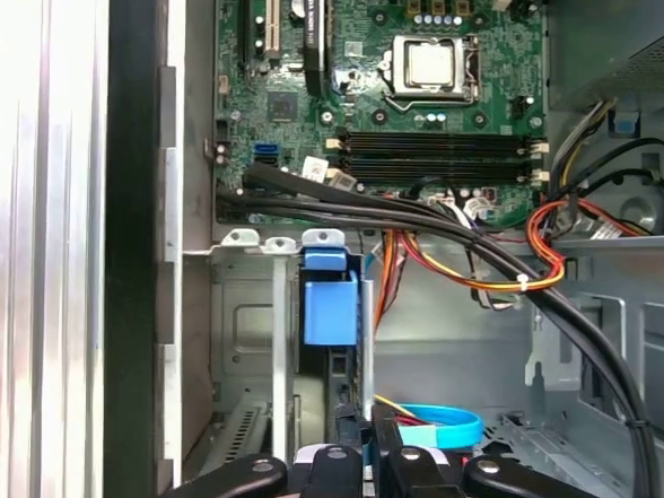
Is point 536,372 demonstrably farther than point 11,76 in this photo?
No

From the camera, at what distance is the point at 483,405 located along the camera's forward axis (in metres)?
0.345

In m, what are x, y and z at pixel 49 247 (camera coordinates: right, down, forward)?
(-0.213, -0.001, 0.337)

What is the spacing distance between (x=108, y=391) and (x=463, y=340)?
0.852ft

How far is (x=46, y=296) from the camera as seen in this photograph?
337 mm

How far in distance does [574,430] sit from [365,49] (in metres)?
0.309

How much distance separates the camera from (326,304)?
18.5 cm

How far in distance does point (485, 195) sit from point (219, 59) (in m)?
0.219

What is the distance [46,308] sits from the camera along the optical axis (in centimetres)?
33.7

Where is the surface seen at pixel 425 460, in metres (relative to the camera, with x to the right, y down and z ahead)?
(0.023, 0.052, 0.109)

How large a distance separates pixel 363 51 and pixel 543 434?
311 mm

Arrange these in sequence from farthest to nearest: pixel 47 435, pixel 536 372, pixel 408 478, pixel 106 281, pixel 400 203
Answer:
pixel 47 435 > pixel 536 372 > pixel 400 203 > pixel 106 281 > pixel 408 478

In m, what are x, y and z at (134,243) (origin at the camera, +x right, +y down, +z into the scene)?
(-0.073, -0.002, 0.167)

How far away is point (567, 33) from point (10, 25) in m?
0.417

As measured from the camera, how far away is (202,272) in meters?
0.312

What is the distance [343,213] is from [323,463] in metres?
0.167

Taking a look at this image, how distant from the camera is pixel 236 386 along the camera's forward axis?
33.5 cm

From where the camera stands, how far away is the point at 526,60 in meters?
0.335

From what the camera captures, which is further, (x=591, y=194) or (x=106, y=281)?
(x=591, y=194)

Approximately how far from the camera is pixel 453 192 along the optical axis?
1.019 feet

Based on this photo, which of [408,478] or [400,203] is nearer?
[408,478]

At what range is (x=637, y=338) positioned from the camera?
0.235 meters

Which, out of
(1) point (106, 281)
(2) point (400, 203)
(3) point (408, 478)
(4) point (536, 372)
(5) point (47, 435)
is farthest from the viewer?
(5) point (47, 435)
